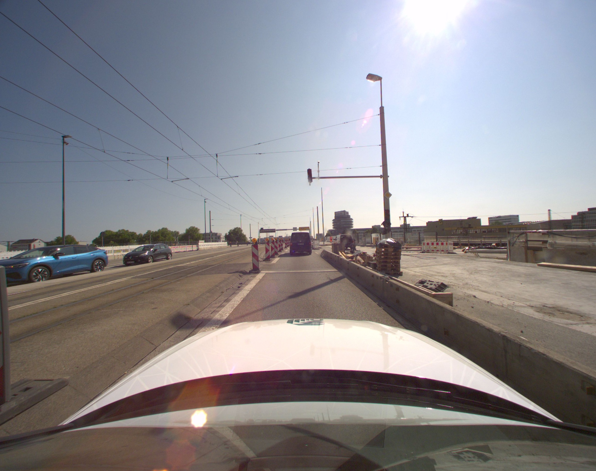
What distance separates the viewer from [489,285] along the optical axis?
262 inches

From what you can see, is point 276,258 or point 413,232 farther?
point 413,232

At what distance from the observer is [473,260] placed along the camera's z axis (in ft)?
37.7

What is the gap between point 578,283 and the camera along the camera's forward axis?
6192 mm

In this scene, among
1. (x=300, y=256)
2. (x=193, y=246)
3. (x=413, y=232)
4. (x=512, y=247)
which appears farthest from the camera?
(x=193, y=246)

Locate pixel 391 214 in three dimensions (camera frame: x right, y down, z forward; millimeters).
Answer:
(5484, -1221, 13771)

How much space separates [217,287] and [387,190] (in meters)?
12.1

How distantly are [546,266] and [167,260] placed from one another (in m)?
21.7

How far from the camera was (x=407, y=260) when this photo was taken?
13.1m

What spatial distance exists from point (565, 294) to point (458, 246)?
78.4 feet

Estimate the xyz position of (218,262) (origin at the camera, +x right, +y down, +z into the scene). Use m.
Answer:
(-5.05, 1.70, 13.49)

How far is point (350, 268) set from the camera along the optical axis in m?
8.76

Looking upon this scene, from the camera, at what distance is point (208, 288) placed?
6.26m

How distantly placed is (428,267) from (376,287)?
589 cm

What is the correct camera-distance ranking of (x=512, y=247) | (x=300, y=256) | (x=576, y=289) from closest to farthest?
(x=576, y=289) → (x=512, y=247) → (x=300, y=256)

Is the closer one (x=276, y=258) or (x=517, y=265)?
(x=517, y=265)

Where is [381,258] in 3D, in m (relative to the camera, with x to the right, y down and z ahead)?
(3.26, 0.98, 9.20)

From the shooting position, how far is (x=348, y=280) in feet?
24.9

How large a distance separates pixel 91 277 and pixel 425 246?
24.6 metres

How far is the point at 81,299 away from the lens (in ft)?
18.7

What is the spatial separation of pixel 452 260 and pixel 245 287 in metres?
11.1

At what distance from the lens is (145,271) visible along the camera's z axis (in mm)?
10735

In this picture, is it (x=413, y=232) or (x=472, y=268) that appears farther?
(x=413, y=232)
